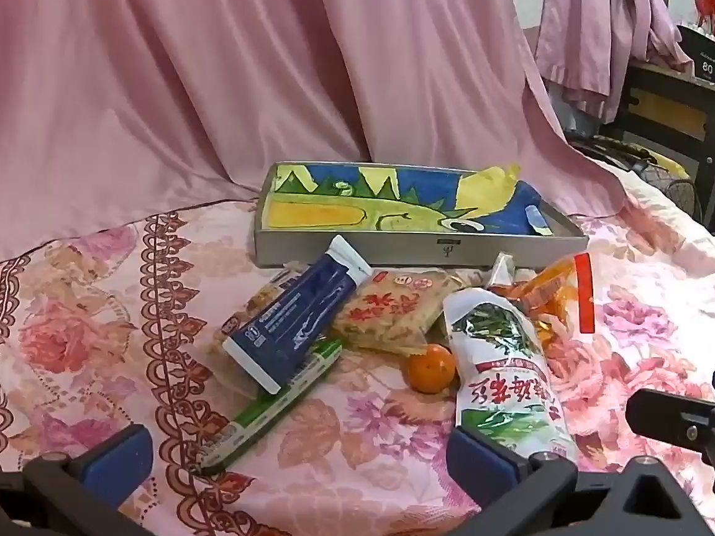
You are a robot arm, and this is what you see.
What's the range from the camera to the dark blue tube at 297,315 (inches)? 12.6in
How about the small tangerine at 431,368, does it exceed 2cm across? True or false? true
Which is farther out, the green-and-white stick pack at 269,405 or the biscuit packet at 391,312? the biscuit packet
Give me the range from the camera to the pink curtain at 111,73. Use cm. 53.7cm
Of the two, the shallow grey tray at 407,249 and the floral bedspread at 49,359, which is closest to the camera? the floral bedspread
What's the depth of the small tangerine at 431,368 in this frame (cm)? 30.4cm
